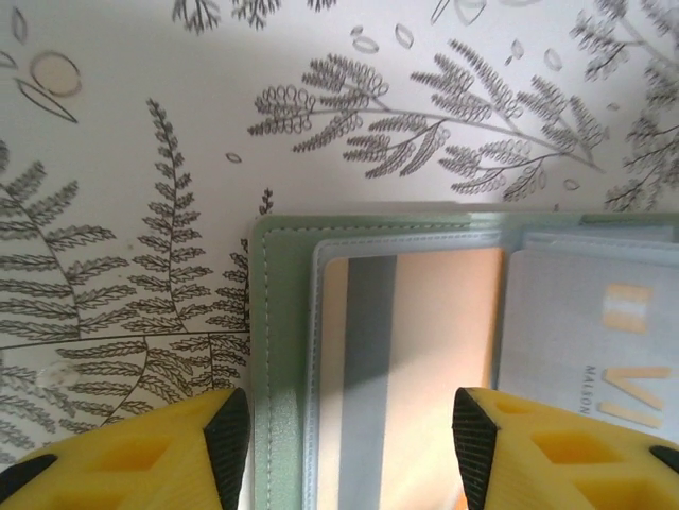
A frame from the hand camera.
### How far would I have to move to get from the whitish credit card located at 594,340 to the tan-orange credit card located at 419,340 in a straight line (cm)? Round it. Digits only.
5

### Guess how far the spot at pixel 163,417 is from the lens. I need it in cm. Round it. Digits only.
8

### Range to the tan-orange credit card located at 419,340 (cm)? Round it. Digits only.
11

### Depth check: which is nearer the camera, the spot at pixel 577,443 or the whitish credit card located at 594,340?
spot at pixel 577,443

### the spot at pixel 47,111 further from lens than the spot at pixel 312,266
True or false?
False

